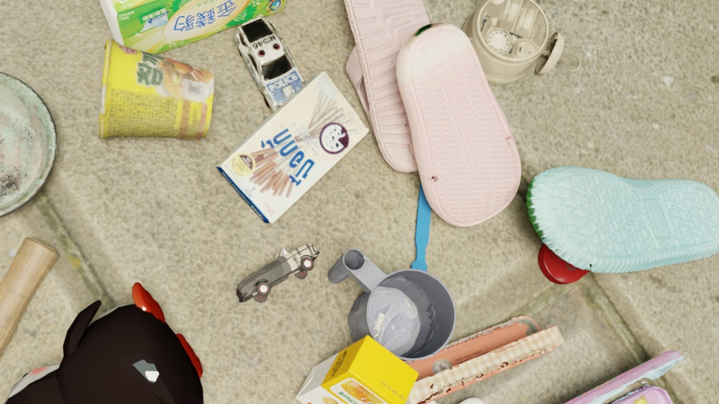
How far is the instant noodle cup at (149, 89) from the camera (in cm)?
68.9
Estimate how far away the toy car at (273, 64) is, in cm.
72.9
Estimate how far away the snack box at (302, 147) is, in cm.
71.2
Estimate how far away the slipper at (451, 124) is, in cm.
68.7
